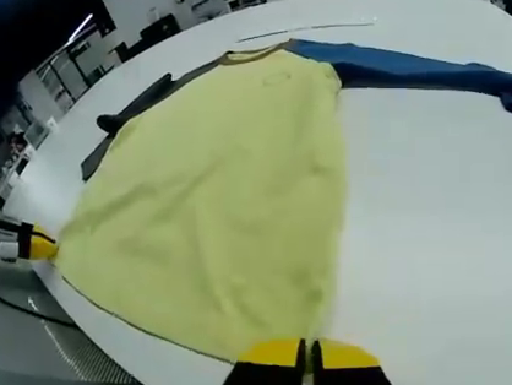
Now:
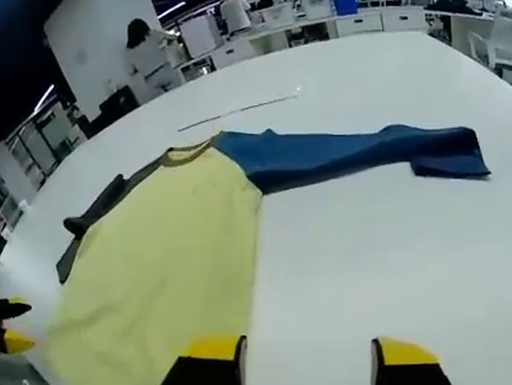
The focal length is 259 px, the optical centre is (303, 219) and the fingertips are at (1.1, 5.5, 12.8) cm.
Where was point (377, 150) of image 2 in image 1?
[467, 76]
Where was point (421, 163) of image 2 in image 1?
[511, 100]
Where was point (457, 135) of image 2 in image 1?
out of view
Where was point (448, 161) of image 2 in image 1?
out of view
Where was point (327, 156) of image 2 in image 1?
[416, 69]
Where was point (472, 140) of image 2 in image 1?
out of view
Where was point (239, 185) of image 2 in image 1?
[321, 74]
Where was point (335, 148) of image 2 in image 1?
[423, 66]
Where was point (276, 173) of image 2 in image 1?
[362, 70]
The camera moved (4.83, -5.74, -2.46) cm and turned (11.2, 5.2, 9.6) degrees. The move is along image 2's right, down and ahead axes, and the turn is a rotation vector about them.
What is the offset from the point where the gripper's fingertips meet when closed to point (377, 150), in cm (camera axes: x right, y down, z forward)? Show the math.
Match in image 1: (467, 76)
Lens distortion: too large to triangulate
Depth ≈ 26.6 cm
Right of the camera ≈ 8.1 cm
Down from the camera ≈ -7.6 cm
Offset = (right, down, depth) − fingertips = (8.1, -7.6, 26.6) − (1.1, 5.5, 12.8) = (7.0, -13.1, 13.8) cm
Between the fingers? no
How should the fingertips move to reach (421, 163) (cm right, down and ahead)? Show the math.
Match in image 1: (511, 100)
Lens distortion: too large to triangulate
Depth ≈ 24.4 cm
Right of the camera ≈ 12.3 cm
Down from the camera ≈ -5.8 cm
Offset = (right, down, depth) − fingertips = (12.3, -5.8, 24.4) − (1.1, 5.5, 12.8) = (11.2, -11.3, 11.6) cm
Between the fingers? no
